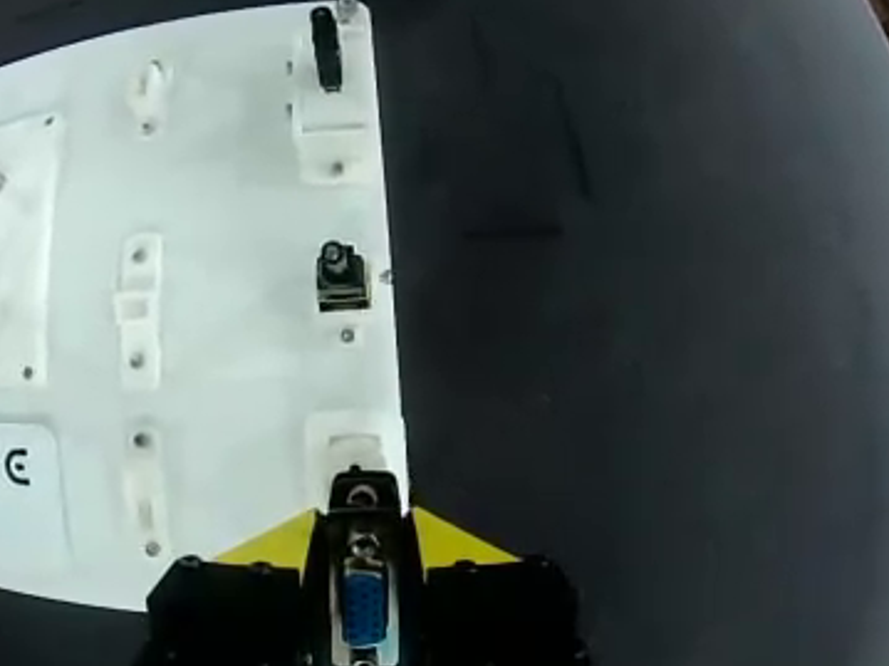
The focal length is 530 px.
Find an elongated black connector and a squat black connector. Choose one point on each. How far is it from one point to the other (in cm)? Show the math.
Elongated black connector: at (323, 53), depth: about 15.2 cm
Squat black connector: at (338, 276), depth: about 16.1 cm
Gap in the image plane: about 7.3 cm
Depth gap = 16.1 - 15.2 = 0.9 cm
Total distance = sqrt(gap in the image plane^2 + depth gap^2) = sqrt(7.3^2 + 0.9^2) = 7.4 cm
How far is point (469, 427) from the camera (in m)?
0.190
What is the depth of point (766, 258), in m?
0.203
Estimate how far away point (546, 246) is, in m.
0.199
